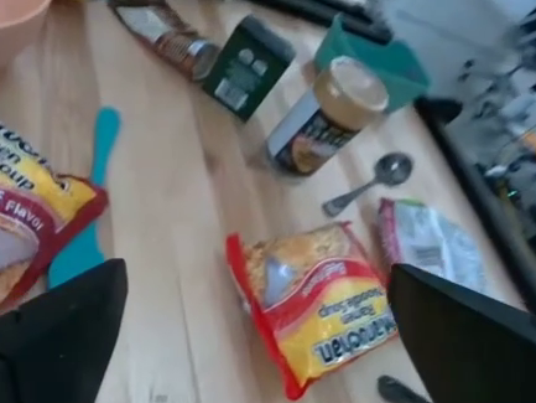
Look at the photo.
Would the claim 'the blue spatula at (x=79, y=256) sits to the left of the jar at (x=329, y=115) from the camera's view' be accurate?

yes

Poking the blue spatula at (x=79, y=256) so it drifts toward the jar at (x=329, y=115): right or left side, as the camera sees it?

left

